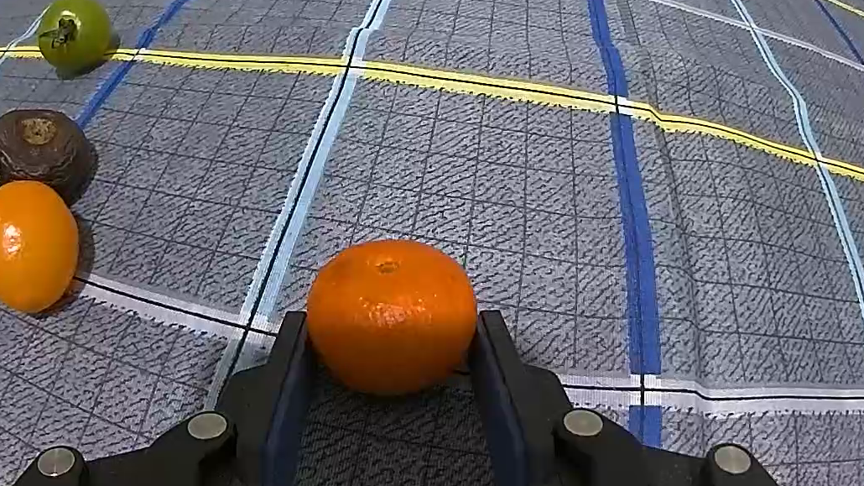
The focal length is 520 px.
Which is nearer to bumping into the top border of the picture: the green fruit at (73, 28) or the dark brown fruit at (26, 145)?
the green fruit
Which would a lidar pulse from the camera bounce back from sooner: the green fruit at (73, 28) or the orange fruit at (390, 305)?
the orange fruit
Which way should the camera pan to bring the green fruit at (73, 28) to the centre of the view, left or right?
left
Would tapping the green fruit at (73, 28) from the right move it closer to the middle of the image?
no
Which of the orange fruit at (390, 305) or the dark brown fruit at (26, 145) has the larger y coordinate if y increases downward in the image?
the orange fruit
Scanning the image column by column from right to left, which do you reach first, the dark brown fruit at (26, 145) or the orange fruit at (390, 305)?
the orange fruit
